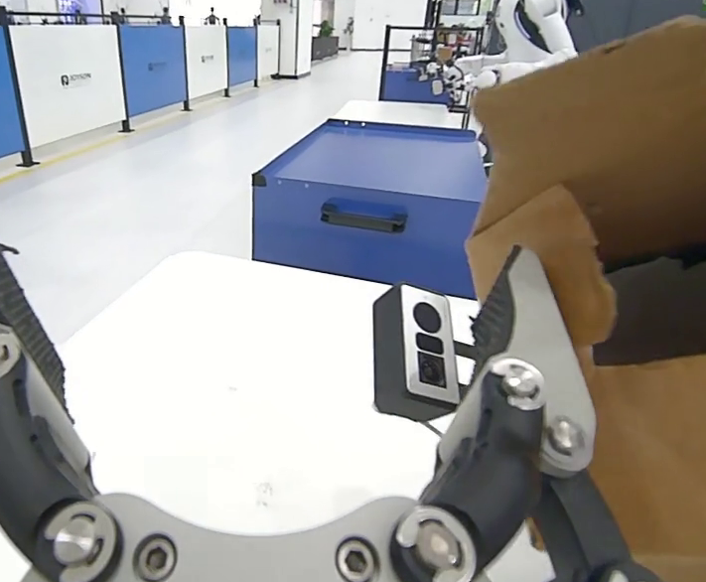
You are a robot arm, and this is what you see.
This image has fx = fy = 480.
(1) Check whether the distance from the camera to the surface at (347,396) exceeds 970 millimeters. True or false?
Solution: False
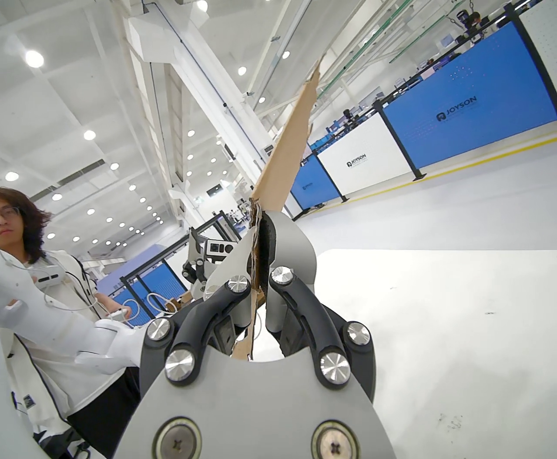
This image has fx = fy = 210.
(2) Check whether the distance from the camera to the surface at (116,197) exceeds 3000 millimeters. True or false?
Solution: True
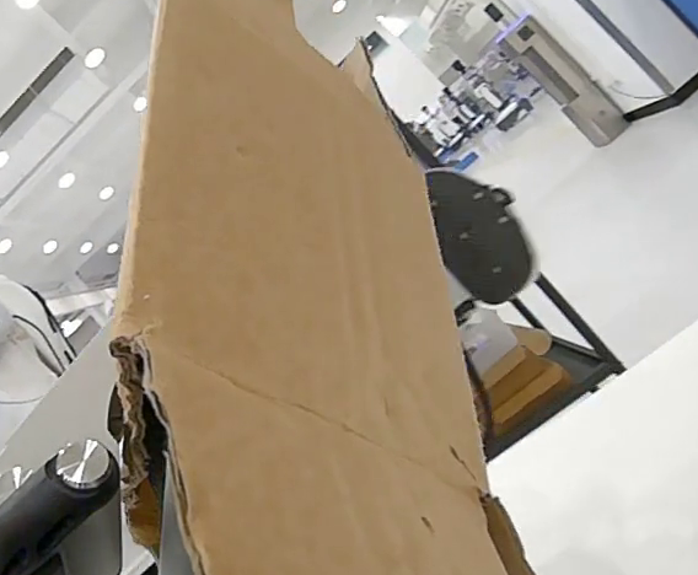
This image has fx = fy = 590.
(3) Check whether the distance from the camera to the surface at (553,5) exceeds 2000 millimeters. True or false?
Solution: True
